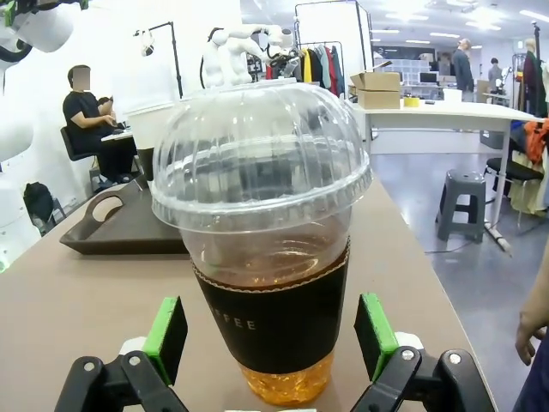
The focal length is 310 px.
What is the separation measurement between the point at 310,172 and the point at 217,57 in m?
2.307

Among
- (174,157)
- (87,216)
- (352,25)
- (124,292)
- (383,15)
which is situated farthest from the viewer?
(383,15)

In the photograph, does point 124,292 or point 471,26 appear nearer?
point 124,292

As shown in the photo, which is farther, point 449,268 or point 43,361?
point 449,268

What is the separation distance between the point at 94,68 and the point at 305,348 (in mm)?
3701

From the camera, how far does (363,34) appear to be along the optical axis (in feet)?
12.741

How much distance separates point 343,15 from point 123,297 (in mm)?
4767

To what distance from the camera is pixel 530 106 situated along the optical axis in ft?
9.012

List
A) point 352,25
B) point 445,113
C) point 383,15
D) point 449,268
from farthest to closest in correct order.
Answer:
point 383,15, point 352,25, point 449,268, point 445,113

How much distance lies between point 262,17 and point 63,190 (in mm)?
3756

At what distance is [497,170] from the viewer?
184.0 centimetres

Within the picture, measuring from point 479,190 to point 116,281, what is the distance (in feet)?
6.539

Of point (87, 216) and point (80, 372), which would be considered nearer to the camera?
point (80, 372)

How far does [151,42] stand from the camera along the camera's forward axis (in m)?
2.099

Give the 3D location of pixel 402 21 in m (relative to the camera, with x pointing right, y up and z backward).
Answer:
(2.207, 3.339, -4.337)

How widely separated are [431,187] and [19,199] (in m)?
2.910

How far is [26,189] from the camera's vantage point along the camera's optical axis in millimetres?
2038

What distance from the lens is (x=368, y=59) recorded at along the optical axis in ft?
13.462

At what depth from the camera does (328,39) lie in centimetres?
392.8

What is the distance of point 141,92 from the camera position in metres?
2.172

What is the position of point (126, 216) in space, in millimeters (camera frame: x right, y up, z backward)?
(-246, -5, -474)

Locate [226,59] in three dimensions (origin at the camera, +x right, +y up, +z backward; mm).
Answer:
(-368, 1170, -2145)

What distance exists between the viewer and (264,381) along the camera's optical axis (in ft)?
0.509
